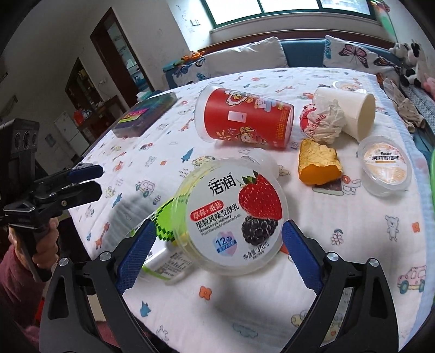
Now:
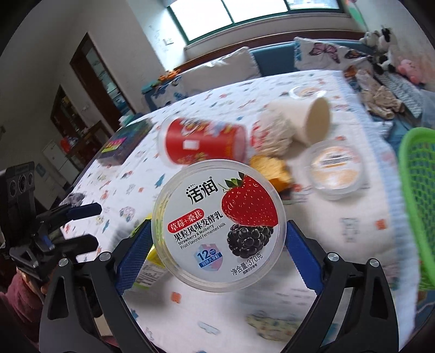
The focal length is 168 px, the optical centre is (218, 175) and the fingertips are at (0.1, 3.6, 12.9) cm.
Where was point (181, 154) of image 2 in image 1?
[221, 126]
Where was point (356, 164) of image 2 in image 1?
[404, 164]
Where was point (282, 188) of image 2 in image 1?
[333, 177]
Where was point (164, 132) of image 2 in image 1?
[204, 101]
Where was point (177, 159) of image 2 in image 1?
[216, 131]
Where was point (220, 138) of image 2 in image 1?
[272, 113]
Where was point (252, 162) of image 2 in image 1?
[302, 146]
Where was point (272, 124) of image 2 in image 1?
[328, 109]
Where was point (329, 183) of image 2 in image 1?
[382, 177]
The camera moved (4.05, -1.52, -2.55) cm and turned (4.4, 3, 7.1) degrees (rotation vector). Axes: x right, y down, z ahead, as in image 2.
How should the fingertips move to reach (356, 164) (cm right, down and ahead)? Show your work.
In image 1: (404, 164)
Lens distortion: too large to triangulate
Depth by eye ≈ 12.0 cm
Right of the camera ≈ 13.2 cm
Down from the camera ≈ -1.1 cm
Offset = (right, down, depth) − fingertips = (13.2, -1.1, 12.0) − (0.1, 3.6, 12.9) = (13.1, -4.7, -0.9) cm
Between the fingers? no
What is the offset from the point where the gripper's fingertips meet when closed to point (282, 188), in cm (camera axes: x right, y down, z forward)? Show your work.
In image 1: (333, 177)
Lens distortion: too large to triangulate
Depth by eye ≈ 16.7 cm
Right of the camera ≈ 6.6 cm
Down from the camera ≈ 1.4 cm
Offset = (right, down, depth) − fingertips = (6.6, 1.4, 16.7) − (0.1, 3.6, 12.9) = (6.5, -2.2, 3.8) cm
Between the fingers? no
